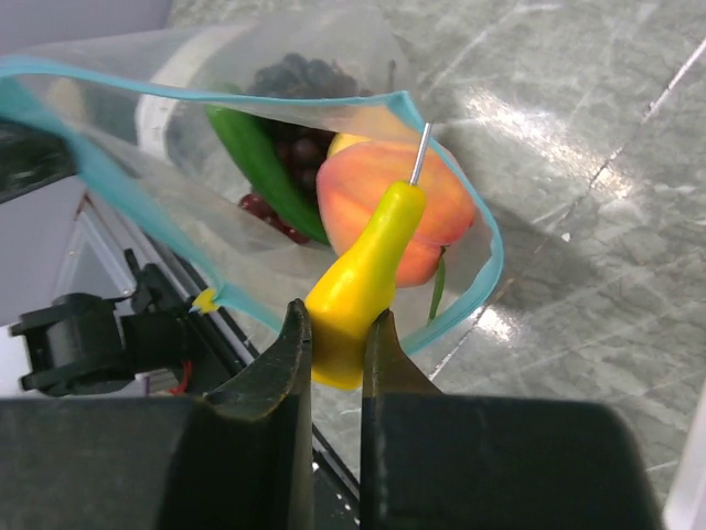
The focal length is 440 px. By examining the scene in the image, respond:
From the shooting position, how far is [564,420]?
3.2 cm

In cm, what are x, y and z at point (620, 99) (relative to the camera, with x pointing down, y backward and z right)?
(-9.6, -25.4, 15.4)

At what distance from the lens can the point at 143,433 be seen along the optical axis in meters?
0.040

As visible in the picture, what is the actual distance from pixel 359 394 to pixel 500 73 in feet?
0.873

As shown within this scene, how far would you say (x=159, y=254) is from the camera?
20.55 inches

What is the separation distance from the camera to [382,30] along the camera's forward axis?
0.343 m

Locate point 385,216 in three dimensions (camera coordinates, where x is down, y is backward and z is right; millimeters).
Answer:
(-13, -123, 7)

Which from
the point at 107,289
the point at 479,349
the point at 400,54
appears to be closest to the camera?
the point at 479,349

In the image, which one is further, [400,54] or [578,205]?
[400,54]

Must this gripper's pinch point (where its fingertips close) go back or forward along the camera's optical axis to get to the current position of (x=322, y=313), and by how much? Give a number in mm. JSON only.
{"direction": "back", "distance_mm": 23}

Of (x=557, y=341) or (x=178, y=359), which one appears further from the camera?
(x=178, y=359)

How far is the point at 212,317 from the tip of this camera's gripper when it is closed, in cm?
35.3

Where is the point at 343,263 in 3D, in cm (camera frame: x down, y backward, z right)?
(0.0, -12.7, -0.5)

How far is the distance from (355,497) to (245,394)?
1.107ft

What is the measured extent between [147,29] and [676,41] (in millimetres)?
556

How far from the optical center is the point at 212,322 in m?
0.462

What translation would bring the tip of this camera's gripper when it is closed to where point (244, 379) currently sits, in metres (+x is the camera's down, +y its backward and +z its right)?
(0.004, 0.064, -0.018)

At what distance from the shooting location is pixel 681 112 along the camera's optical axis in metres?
0.238

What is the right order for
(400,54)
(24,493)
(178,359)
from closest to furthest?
1. (24,493)
2. (400,54)
3. (178,359)

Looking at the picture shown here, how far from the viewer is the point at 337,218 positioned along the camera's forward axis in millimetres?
206

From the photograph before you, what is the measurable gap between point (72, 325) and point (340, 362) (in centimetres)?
34.7

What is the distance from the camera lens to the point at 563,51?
0.271 m

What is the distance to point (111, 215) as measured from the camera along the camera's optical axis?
0.584m

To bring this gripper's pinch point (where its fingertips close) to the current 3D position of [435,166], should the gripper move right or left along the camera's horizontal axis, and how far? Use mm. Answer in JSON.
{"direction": "right", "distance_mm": 39}

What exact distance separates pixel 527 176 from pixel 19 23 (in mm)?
538

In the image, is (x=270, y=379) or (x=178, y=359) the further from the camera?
(x=178, y=359)

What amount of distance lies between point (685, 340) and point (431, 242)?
0.526ft
